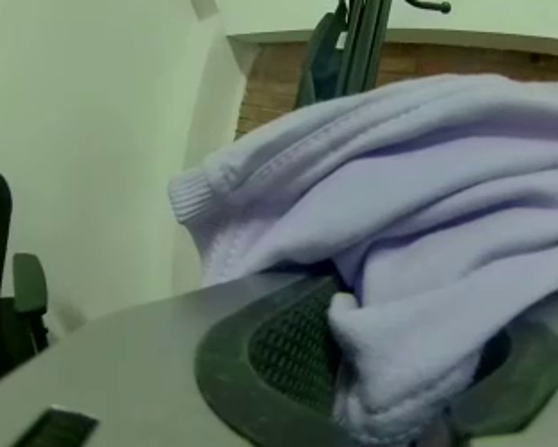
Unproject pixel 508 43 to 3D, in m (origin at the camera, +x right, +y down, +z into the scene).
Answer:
(0.514, -0.387, 0.365)

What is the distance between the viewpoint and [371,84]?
0.312m

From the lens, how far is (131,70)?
86.8 centimetres

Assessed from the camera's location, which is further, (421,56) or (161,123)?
(161,123)

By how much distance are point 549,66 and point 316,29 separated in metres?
0.617

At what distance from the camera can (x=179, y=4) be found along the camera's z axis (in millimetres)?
836

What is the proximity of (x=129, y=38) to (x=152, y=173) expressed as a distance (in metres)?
0.502

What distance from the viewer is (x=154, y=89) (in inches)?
37.31

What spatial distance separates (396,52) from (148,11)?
90.7 cm

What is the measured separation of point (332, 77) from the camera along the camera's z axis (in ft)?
1.109

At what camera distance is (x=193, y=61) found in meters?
0.947

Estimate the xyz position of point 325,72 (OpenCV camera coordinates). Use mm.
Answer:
(56, -210, 334)

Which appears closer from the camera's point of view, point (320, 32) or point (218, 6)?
point (320, 32)

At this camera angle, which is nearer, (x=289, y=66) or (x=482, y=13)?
(x=482, y=13)

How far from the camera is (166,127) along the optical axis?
3.388 ft

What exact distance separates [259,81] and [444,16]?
2.520ft

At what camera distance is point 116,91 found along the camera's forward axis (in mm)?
874

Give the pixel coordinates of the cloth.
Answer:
(453, 211)
